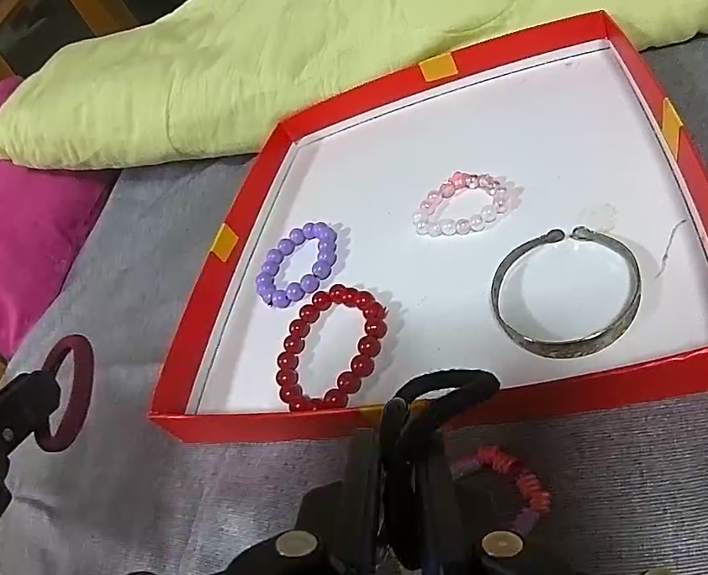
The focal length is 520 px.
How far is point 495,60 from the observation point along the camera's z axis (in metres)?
0.326

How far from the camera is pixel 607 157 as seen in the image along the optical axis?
0.767 feet

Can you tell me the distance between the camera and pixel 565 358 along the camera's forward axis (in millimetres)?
179

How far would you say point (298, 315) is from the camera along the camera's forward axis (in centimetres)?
25.7

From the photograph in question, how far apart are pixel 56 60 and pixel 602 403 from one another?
63.6cm

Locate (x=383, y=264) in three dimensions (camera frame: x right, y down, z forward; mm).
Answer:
(15, -12, 261)

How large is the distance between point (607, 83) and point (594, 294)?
0.539 feet

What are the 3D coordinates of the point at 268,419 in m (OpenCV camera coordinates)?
(-0.035, 0.053, 0.203)

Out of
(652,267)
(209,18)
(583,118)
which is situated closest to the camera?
(652,267)

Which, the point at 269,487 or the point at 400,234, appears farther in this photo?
the point at 400,234

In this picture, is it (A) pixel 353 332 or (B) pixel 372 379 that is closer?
(B) pixel 372 379

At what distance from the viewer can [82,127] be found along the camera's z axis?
0.441 m

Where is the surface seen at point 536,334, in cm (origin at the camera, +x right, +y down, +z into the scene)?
(7.1, 1.8, 19.1)

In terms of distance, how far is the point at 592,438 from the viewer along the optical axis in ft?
0.514

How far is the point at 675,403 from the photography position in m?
0.148

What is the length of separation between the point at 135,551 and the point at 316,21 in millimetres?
405

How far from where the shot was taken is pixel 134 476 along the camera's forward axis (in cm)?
25.7

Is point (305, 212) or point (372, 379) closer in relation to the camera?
point (372, 379)

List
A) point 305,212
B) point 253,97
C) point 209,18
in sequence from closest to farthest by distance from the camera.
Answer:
point 305,212
point 253,97
point 209,18

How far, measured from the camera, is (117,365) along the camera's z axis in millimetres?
341

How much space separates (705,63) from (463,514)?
33.0 cm

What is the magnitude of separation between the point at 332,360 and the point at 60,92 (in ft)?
1.437

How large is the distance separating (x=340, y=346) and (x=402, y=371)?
37 mm
